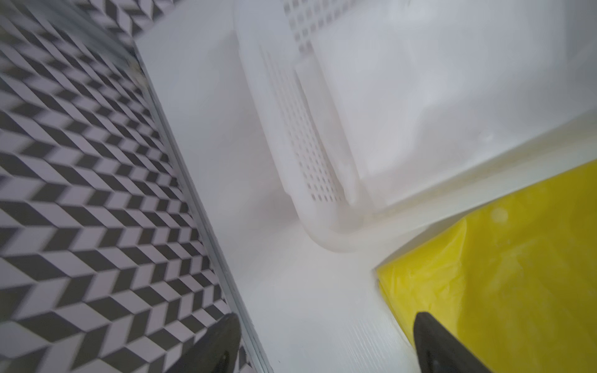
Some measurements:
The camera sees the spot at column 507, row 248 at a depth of 230 mm.
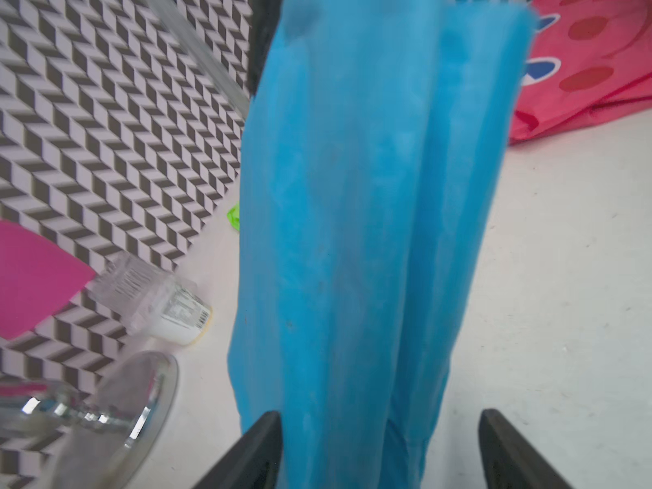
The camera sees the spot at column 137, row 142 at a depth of 554 mm.
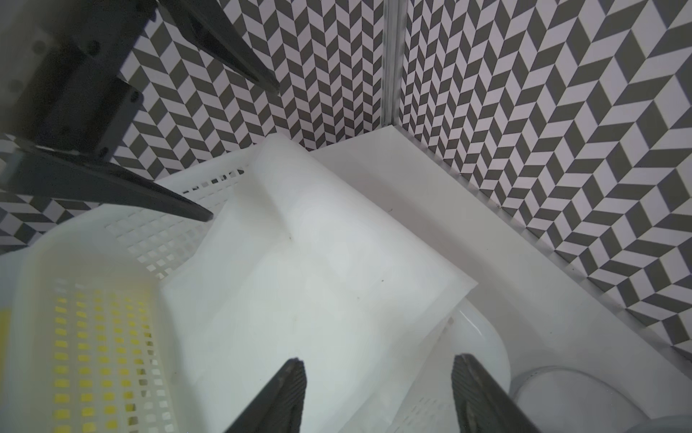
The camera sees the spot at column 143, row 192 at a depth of 144 mm.
